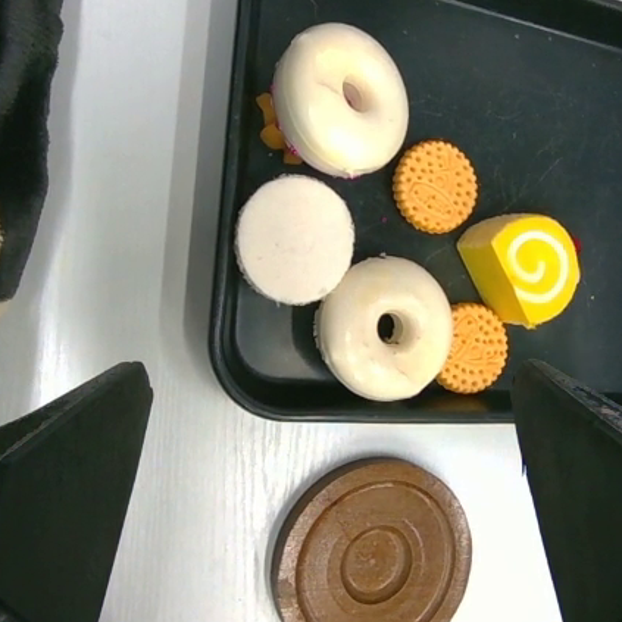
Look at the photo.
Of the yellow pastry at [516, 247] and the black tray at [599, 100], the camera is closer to the yellow pastry.
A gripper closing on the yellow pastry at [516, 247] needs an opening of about 0.06 metres.
